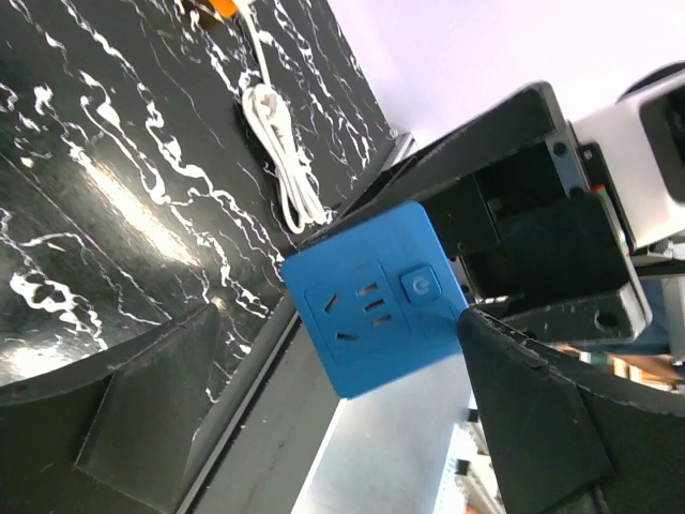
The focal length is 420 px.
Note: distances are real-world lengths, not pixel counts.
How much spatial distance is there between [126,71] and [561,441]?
1.411 ft

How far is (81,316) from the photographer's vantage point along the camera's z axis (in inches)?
12.71

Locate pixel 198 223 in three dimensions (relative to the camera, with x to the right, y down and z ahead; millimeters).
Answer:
(-145, -38, 415)

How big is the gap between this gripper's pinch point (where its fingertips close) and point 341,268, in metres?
0.018

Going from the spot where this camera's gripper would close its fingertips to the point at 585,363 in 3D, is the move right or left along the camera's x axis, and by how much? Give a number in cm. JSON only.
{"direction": "right", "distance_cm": 5.7}

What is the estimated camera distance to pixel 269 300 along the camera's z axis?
477 mm

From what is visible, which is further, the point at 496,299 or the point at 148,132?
the point at 148,132

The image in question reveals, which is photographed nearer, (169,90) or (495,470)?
(495,470)

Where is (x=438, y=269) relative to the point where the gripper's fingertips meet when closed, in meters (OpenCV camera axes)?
(0.036, -0.016, 0.004)

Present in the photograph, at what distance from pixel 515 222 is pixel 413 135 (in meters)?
0.651

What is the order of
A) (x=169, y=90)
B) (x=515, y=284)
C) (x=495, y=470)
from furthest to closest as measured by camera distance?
(x=169, y=90)
(x=515, y=284)
(x=495, y=470)

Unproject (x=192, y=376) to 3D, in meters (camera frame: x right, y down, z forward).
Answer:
(-0.045, 0.034, 0.123)

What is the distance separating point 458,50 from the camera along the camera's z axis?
66.4 centimetres

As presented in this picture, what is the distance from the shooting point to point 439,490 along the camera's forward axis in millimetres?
743

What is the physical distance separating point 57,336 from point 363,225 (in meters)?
0.278

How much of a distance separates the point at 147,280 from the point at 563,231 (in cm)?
32.9

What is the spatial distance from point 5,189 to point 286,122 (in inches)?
11.08

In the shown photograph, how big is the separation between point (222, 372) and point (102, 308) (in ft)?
0.435

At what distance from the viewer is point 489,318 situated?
5.00 inches

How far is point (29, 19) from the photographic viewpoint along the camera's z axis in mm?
317

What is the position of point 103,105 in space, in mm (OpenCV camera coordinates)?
(-206, -133, 353)

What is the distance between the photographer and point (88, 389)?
0.237 feet

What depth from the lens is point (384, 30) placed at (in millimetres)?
679

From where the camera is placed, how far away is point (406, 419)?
0.680 m

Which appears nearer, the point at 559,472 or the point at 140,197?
the point at 559,472

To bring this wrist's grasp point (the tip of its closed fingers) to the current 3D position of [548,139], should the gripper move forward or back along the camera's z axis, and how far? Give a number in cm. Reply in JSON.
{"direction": "forward", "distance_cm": 2.7}

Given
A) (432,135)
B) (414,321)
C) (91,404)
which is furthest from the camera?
(432,135)
